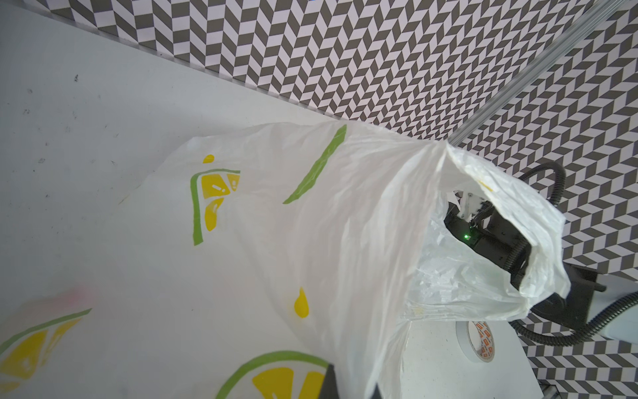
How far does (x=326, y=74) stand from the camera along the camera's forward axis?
52.4 centimetres

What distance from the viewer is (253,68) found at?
47.7 cm

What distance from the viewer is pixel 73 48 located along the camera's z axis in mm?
336

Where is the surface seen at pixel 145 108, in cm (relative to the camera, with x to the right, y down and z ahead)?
(-29.6, -14.9, 34.8)

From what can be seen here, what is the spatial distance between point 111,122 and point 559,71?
958mm

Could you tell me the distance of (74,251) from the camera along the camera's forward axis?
0.236 meters

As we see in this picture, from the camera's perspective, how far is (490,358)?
45.1 cm

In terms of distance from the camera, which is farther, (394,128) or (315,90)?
(394,128)

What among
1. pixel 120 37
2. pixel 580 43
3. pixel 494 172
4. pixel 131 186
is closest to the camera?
pixel 494 172

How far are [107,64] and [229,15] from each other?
0.207 m

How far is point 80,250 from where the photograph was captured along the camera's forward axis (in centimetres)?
23.8

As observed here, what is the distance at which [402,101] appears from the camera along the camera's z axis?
0.631 metres

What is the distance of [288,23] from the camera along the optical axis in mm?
425

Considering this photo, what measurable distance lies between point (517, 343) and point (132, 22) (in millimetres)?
1024

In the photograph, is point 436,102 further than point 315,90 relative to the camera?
Yes

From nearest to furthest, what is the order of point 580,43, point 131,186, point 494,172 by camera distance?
1. point 494,172
2. point 131,186
3. point 580,43

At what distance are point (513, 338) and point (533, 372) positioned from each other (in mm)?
107

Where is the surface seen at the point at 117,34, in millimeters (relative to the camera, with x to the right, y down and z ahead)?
(-369, -281, 381)

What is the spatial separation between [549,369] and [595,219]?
1.194 feet

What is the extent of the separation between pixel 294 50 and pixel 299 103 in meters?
0.114

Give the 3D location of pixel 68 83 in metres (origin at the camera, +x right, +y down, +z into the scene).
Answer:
(-0.366, -0.164, 0.309)

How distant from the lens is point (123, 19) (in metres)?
0.370

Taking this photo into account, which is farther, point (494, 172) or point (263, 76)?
point (263, 76)
